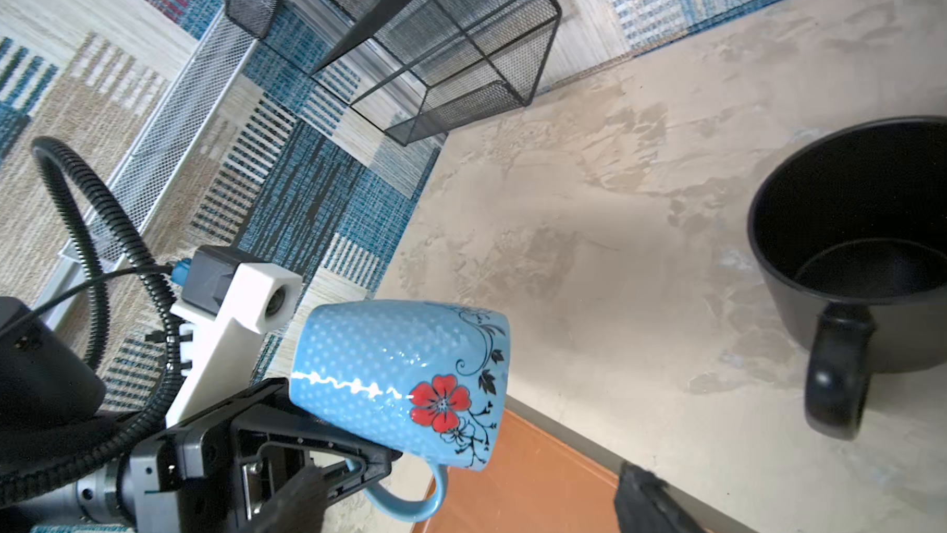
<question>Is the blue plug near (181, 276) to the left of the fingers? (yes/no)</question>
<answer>yes</answer>
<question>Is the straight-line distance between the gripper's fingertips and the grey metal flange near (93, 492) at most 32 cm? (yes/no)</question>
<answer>yes</answer>
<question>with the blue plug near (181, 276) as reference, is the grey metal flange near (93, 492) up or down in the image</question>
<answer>down</answer>
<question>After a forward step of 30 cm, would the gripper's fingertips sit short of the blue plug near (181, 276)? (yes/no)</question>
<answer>no</answer>
